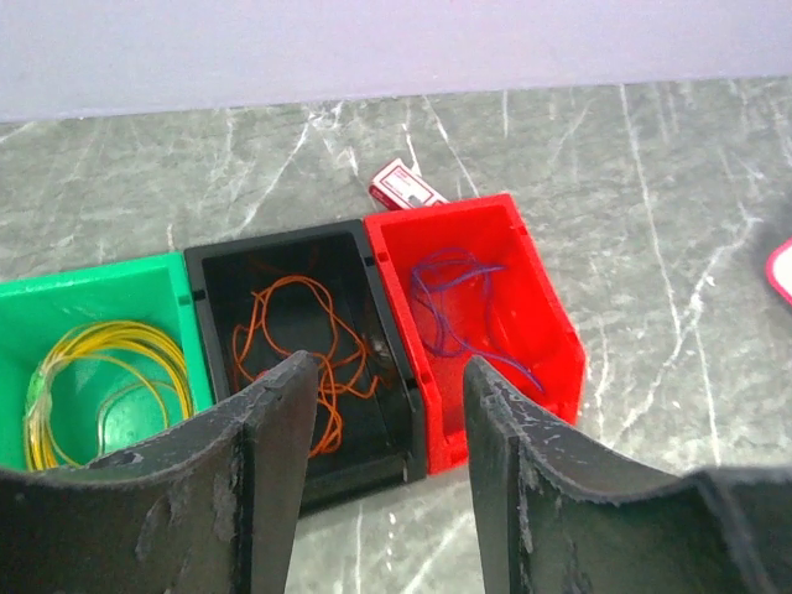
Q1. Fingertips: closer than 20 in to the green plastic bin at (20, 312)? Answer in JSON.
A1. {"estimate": true}

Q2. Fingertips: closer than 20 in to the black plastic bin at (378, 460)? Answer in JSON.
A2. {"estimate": true}

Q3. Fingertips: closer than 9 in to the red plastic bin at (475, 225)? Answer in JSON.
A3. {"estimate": false}

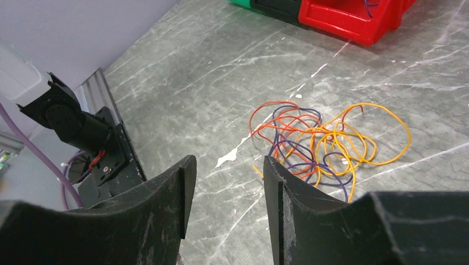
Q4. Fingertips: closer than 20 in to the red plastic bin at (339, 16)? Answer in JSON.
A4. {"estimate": true}

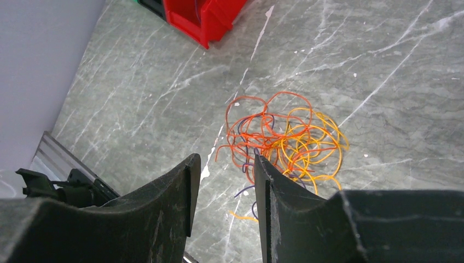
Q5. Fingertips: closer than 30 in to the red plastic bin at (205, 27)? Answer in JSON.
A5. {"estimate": true}

